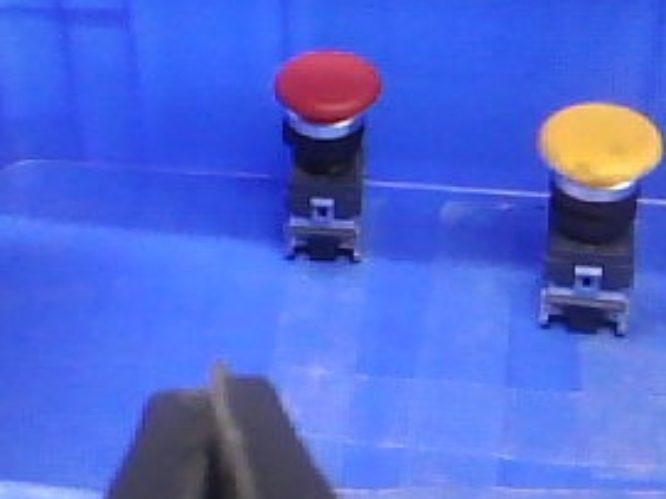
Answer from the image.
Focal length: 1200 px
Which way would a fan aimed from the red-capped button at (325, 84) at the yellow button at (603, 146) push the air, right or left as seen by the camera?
right
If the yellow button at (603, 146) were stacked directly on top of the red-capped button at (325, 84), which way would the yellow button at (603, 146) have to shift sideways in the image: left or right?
left
